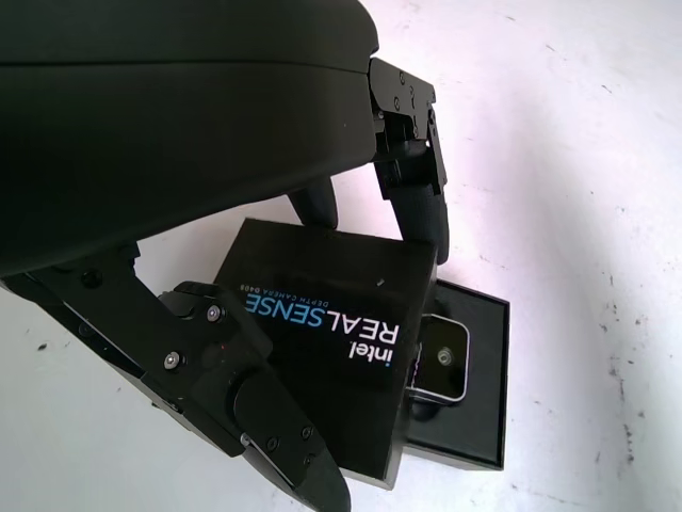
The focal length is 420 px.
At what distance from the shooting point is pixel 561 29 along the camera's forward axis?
1.264 feet

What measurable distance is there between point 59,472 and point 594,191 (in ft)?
1.25

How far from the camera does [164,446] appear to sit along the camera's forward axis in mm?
199

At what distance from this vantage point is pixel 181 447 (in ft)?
0.66

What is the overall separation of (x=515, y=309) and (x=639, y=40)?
324mm

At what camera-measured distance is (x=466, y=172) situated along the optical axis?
0.30 m

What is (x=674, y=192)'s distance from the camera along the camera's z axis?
13.26 inches

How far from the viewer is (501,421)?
0.669ft

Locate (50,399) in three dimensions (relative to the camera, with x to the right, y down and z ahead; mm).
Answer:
(-139, 71, 198)

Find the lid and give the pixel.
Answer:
[329,352]

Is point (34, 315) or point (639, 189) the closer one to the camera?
point (34, 315)

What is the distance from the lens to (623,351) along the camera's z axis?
0.904 feet

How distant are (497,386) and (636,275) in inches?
6.71

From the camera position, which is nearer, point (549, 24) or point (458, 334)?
point (458, 334)

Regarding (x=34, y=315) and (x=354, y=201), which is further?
(x=354, y=201)

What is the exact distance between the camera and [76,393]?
0.20 metres

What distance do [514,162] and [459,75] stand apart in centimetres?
8.6

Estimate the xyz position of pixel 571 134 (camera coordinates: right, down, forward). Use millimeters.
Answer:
(188, -95, 338)
